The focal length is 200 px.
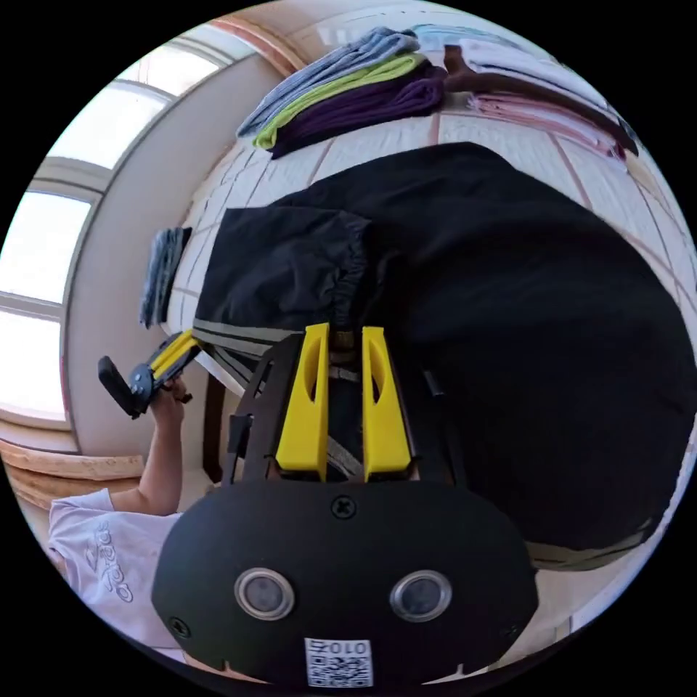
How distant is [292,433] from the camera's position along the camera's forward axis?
0.068 m

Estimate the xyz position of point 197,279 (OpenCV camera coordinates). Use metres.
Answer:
(-0.406, -0.207, 0.435)

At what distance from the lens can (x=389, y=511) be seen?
44 mm

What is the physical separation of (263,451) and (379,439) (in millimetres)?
41

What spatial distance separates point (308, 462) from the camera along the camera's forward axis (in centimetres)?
6.0

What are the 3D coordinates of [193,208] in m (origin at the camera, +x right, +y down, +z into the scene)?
(-0.766, -0.734, 0.665)

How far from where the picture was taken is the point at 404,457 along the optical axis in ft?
0.204

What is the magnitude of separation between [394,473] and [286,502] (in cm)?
3.6

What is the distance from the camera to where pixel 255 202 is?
34.5 centimetres

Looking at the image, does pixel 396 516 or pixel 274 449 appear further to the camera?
pixel 274 449

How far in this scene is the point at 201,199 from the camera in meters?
0.626

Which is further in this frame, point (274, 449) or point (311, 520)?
point (274, 449)

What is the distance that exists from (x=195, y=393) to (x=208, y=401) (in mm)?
144

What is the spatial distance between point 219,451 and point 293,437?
6.904 ft

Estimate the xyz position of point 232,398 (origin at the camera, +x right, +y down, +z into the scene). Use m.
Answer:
(-0.927, 0.340, 1.462)

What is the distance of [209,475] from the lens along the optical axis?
1454 mm

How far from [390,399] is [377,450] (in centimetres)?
2.2

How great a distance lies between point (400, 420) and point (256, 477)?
0.178 ft

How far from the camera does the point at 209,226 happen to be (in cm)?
47.0

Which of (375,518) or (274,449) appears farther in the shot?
(274,449)

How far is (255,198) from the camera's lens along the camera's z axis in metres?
0.351
